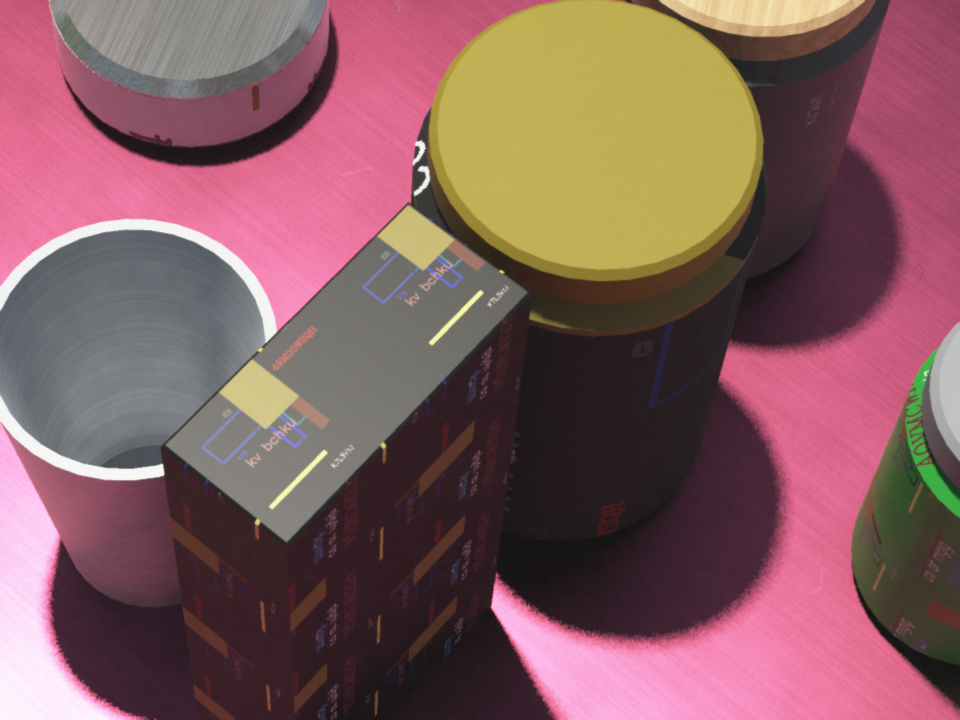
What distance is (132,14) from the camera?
2.571 feet

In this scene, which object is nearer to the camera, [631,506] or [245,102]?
[631,506]

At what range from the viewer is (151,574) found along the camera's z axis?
703mm

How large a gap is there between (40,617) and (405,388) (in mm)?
207

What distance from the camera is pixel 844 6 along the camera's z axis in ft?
2.227

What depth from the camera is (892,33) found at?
0.836m

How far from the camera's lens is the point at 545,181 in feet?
2.056

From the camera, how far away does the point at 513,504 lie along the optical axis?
2.375 ft

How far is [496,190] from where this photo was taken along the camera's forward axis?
2.050 ft

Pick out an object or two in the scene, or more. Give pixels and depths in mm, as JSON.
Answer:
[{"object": "jar", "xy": [604, 240], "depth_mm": 620}, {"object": "cup", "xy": [119, 383], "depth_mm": 721}]

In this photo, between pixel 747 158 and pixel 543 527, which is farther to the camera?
pixel 543 527

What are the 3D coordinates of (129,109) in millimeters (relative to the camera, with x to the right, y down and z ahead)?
(-106, -76, 786)

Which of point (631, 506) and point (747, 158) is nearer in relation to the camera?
point (747, 158)

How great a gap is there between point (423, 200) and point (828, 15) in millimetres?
121

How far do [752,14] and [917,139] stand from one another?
15.8 cm

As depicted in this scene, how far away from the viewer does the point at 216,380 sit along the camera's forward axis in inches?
27.99

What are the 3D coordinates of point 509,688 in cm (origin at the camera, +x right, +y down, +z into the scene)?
(0.8, 9.1, 72.5)

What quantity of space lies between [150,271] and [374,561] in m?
0.119
